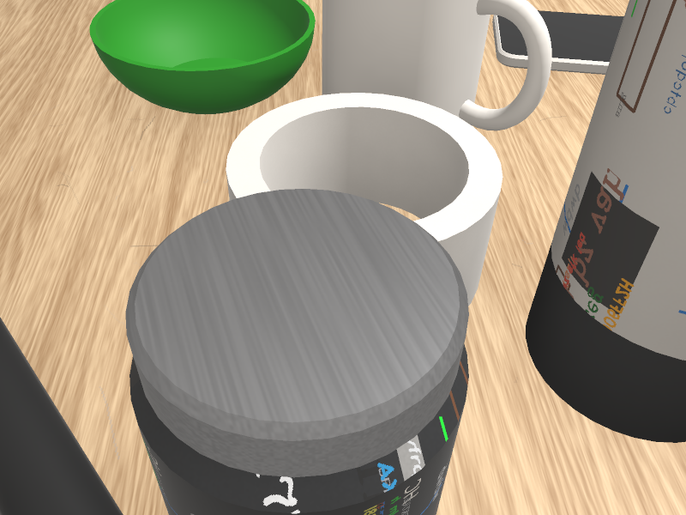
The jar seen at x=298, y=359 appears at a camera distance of 11 centimeters.
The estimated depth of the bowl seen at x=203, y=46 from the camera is 39 centimeters.
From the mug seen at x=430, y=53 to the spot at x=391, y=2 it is 3 centimeters.
